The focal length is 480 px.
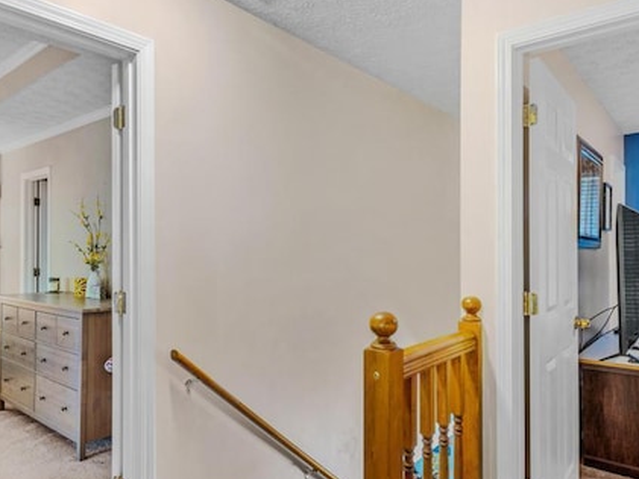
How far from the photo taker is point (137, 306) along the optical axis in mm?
1923

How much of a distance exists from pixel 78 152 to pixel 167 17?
291 centimetres

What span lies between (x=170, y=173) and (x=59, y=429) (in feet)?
8.00

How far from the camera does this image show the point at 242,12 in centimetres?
236

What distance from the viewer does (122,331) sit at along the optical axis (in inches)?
77.8

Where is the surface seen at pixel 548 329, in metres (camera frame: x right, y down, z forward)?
(0.97, 0.38, 2.01)

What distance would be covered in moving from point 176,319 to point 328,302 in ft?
3.70

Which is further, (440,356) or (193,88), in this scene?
(193,88)

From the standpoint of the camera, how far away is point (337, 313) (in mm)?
3048

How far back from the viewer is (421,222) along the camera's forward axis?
3946 mm

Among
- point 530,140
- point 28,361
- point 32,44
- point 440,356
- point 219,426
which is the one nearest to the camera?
point 440,356

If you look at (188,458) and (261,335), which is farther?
(261,335)

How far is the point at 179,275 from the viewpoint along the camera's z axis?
2.08 metres

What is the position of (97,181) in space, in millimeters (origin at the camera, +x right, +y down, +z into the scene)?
(-1919, -506, 4202)

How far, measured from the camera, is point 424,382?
4.84 ft

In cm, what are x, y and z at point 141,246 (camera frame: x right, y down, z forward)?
(-71, 3, 193)

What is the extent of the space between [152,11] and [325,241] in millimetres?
1537

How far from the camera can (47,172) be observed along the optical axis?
16.2 ft

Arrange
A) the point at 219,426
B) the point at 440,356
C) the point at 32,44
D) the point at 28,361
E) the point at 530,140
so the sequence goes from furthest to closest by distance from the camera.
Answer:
the point at 28,361, the point at 32,44, the point at 219,426, the point at 530,140, the point at 440,356

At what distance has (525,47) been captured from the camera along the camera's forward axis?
177cm

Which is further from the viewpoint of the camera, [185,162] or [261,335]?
[261,335]

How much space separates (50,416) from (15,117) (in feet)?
8.56

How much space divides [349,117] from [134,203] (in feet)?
5.53
